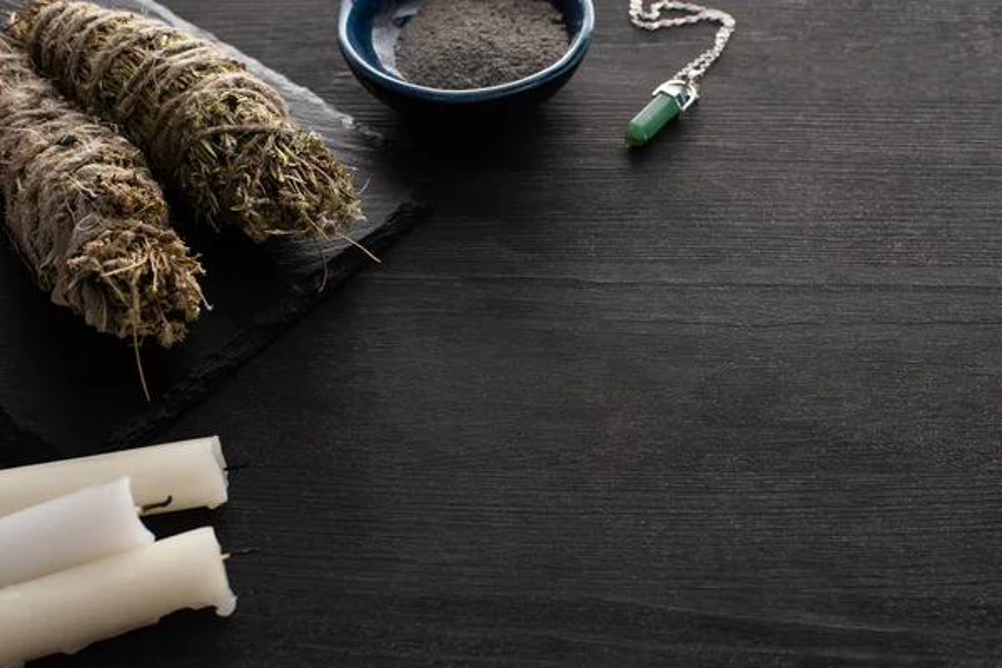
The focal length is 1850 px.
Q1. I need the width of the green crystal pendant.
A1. 0.011 m

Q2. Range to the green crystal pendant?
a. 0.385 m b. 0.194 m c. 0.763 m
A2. c.

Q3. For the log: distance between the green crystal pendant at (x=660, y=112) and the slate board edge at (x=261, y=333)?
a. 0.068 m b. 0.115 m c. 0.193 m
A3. c.

